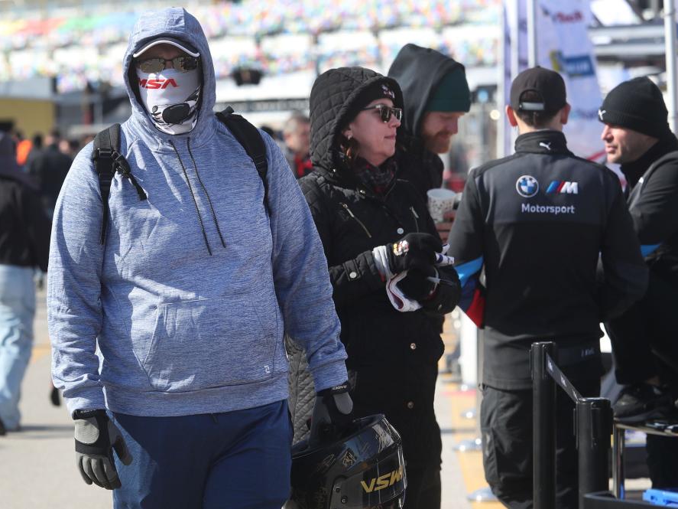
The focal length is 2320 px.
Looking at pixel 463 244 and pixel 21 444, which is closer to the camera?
pixel 463 244

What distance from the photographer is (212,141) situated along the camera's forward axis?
6387mm

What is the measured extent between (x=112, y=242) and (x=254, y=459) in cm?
69

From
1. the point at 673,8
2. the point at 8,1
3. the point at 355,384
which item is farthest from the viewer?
the point at 8,1

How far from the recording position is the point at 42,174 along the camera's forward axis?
105 ft

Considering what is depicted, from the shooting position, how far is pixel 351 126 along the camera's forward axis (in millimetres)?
7832

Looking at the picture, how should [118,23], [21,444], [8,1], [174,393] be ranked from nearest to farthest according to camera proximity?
[174,393]
[21,444]
[118,23]
[8,1]

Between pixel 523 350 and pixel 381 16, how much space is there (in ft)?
78.0

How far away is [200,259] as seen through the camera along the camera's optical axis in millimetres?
6071

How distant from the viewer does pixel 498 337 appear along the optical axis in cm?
892

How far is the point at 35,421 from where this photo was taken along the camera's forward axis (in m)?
16.9

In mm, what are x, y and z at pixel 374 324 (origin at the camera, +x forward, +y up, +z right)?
(7680, -233, 119)

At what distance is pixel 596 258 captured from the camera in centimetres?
877

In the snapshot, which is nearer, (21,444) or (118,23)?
(21,444)

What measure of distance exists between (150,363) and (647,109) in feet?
14.4

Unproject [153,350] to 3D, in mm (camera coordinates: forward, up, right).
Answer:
(6008, -248, -482)

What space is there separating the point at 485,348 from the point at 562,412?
49 cm

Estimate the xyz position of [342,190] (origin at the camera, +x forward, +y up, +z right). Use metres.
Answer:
(7.77, 0.22, 0.01)

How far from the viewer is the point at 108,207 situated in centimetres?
608

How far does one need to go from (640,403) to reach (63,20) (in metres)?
29.2

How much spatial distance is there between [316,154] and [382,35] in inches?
969

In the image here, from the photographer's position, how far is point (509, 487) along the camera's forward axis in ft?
29.4

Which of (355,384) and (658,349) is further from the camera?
(658,349)
